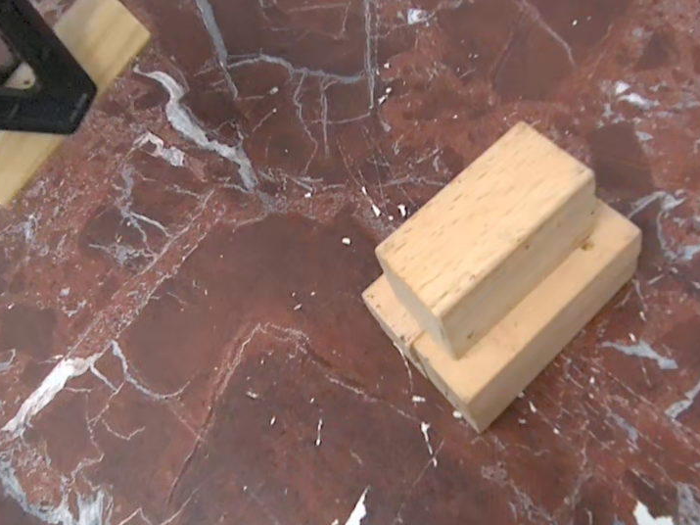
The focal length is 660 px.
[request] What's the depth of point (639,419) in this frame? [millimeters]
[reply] 209 mm.
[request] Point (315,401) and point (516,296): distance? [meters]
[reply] 0.084 m.
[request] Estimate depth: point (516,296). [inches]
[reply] 7.9 in.
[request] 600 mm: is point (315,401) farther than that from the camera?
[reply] No.
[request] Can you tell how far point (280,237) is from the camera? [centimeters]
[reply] 28.3 cm.
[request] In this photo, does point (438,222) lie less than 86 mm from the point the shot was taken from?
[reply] No.
